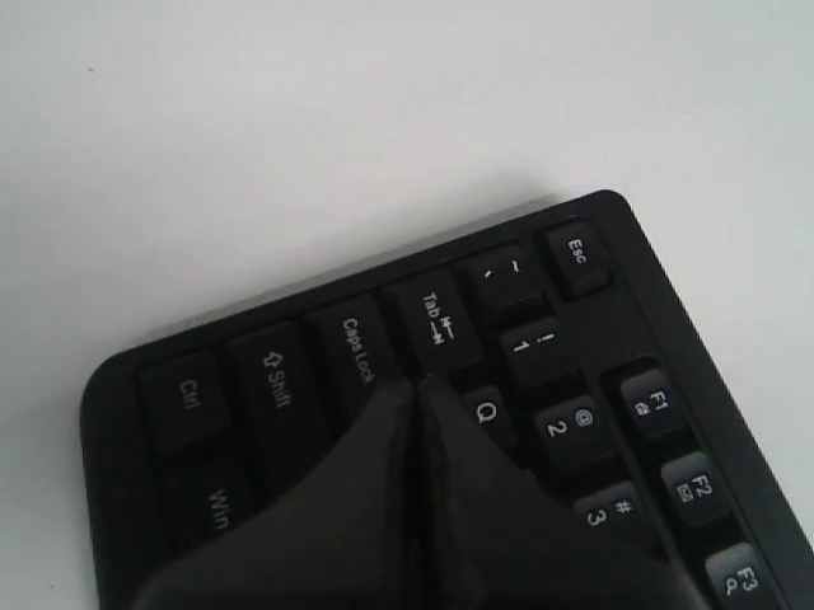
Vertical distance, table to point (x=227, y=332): 15 millimetres.
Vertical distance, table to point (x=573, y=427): 20 millimetres.
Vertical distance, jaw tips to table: 33 millimetres.
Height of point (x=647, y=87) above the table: 0 millimetres.
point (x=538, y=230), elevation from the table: 18 millimetres.
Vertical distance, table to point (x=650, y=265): 18 millimetres.
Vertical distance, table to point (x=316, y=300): 16 millimetres.
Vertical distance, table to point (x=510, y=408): 19 millimetres.
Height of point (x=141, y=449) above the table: 15 millimetres.
